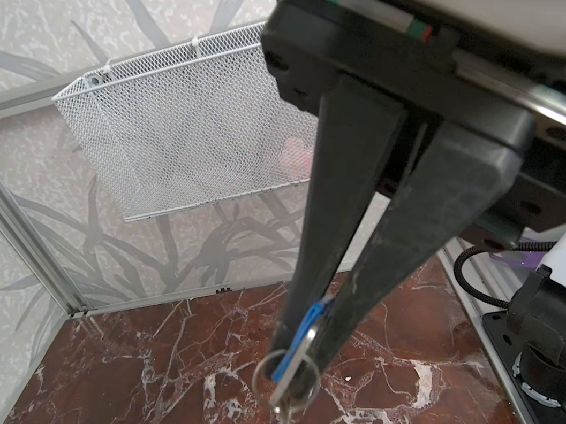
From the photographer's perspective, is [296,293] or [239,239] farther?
[239,239]

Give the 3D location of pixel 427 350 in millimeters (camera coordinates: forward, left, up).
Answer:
(467, -193, -174)

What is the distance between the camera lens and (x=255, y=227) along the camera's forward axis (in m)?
0.685

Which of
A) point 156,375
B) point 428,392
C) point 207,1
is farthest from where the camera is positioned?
point 156,375

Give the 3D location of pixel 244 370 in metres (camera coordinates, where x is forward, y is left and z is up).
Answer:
(0.508, 0.056, -0.217)

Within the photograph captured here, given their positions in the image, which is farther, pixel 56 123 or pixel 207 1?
pixel 56 123

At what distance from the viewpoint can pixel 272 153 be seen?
22.47 inches

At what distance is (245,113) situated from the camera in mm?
550

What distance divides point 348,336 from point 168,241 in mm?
653

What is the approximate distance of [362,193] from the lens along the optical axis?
0.296ft

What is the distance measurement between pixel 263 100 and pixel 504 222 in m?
0.453

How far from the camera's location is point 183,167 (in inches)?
23.19

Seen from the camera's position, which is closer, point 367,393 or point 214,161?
point 367,393

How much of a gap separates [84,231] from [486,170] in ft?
2.425

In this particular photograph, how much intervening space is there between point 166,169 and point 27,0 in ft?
0.869

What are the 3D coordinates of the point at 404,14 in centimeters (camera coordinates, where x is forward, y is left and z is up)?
(9.2, -3.0, 4.5)

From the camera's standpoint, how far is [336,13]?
0.307 feet

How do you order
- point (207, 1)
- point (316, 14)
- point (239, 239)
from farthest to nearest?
point (239, 239)
point (207, 1)
point (316, 14)

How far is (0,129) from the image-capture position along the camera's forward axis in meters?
0.586

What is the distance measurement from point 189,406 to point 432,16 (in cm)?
51.8

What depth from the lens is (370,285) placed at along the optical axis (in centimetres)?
8.9

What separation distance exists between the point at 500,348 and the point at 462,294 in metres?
0.101

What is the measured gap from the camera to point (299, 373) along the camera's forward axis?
96 millimetres
